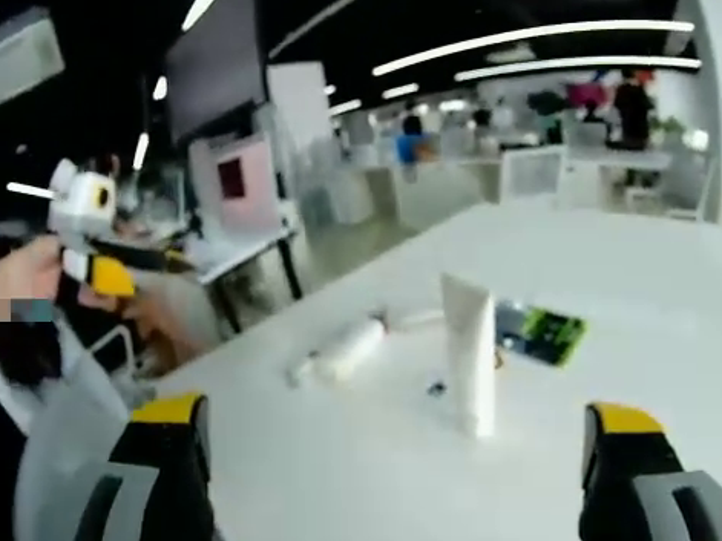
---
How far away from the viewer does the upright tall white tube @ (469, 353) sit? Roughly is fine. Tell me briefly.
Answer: Its depth is about 26 cm.
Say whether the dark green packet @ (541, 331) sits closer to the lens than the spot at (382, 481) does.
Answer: no
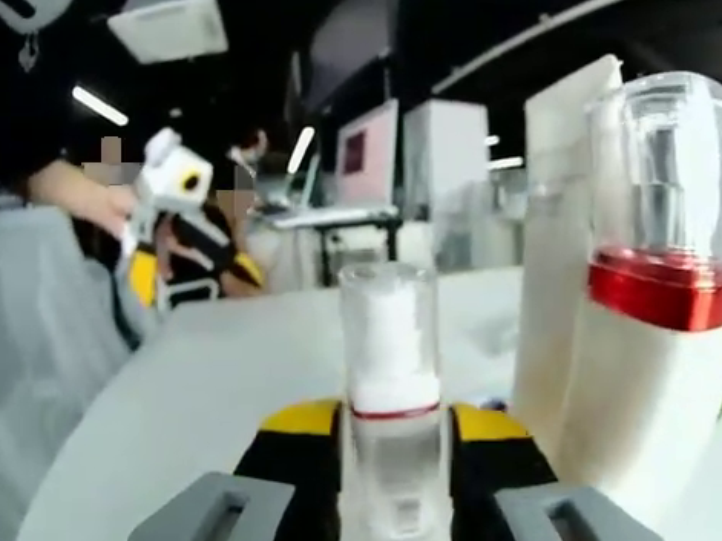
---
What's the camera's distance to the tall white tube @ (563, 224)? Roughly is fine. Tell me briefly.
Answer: Roughly 9 cm from the viewpoint.
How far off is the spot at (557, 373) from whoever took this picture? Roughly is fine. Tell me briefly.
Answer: I'd say 9 cm.
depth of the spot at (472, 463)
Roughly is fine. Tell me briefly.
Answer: Close to 7 cm.
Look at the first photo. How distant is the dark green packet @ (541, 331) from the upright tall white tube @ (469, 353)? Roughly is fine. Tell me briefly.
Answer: My estimate is 24 cm.
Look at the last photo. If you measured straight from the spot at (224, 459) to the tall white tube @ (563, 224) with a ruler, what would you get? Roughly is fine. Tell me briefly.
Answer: ~21 cm
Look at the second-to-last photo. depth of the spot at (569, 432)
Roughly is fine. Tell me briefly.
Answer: Maybe 26 cm.
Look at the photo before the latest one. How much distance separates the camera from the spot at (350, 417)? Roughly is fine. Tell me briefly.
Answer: Estimated at 38 cm.
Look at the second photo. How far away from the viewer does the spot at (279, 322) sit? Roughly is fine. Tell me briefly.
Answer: I'd say 42 cm.
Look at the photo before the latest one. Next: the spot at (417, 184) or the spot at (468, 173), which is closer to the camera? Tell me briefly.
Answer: Going with the spot at (468, 173).
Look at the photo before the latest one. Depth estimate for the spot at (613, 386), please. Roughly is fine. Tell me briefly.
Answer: Approximately 29 cm.
